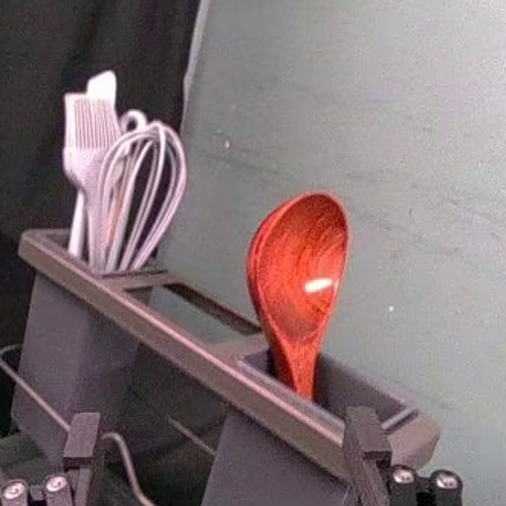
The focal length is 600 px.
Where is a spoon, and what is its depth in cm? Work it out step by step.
Location: (297, 253)
Endpoints: (272, 357), (313, 192)
Size in the image = sqrt((313 - 272)^2 + (357 - 192)^2) = 170 px
Real size ≈ 7.5 cm
Distance = focal length * real size / size in the image = 600 * 7.5 / 170 = 26.5 cm
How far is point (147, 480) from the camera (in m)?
0.411
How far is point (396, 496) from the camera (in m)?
0.125
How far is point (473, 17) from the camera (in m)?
0.722
